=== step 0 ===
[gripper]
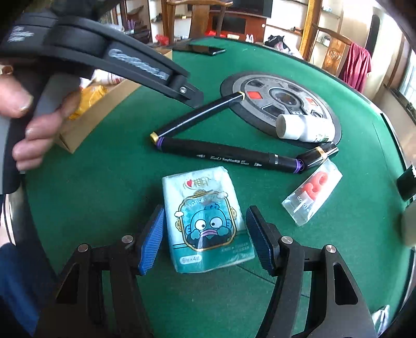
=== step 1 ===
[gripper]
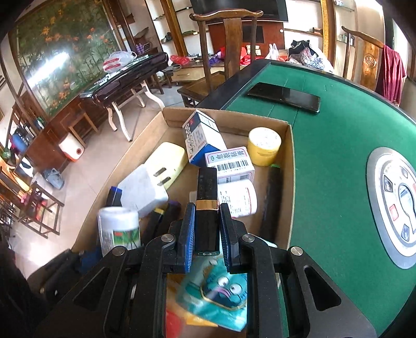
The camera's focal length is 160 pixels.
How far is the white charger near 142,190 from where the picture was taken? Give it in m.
It's about 0.154 meters away.
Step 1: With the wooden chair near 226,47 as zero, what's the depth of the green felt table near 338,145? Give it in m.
Close to -0.443 meters.
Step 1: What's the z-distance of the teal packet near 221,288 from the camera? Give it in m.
The depth is 0.085 meters.
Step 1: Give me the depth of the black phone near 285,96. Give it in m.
That's 0.277 meters.
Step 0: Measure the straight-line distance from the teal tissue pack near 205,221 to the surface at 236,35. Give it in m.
Just about 2.482 meters.
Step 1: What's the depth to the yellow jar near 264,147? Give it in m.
0.170 meters from the camera.
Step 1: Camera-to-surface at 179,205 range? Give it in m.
0.169 meters.
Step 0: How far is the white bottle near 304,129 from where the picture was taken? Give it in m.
Roughly 0.151 meters from the viewpoint.
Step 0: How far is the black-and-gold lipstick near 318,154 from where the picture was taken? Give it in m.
It's about 0.143 meters away.
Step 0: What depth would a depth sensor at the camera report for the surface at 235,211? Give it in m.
Maybe 0.106 meters.
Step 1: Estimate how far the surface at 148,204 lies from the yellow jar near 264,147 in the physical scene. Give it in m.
Best guess: 0.138 meters.
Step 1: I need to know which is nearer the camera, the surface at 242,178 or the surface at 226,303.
Going with the surface at 226,303.
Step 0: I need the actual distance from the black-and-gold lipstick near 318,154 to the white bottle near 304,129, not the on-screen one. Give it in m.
Somewhere around 0.033 meters.
